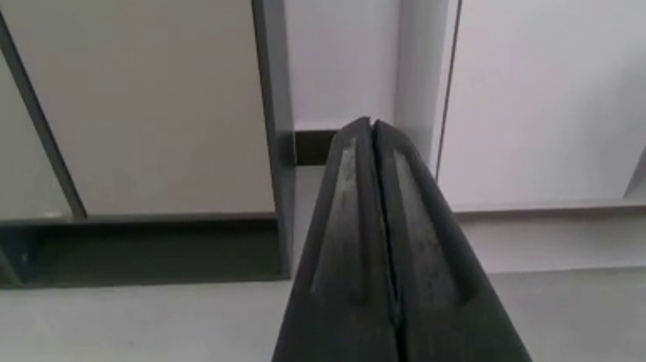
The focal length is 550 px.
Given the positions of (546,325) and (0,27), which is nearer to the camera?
(0,27)

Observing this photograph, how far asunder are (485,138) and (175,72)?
0.38 m

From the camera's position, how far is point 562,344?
762mm

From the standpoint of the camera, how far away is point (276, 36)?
2.228 ft

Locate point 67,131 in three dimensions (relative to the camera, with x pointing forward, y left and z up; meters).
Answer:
(0.650, 0.303, 0.059)

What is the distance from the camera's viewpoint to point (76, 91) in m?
0.61

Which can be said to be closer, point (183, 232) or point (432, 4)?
point (432, 4)

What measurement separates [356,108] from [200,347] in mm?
478

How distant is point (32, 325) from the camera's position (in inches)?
31.58

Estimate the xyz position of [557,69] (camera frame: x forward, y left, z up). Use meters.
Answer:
(0.611, -0.265, 0.126)

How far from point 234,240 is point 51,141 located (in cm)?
32.2

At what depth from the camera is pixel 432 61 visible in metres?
0.64

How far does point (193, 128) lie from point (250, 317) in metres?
0.31

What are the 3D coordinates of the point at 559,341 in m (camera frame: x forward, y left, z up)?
(0.766, -0.330, -0.223)

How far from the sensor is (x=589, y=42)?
0.59m

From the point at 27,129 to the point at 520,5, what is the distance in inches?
22.59

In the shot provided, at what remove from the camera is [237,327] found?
793 millimetres

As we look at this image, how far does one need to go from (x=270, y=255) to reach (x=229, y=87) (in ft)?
1.08

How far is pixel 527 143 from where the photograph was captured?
2.232 ft

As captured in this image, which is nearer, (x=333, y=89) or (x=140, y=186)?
(x=140, y=186)

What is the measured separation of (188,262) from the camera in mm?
859
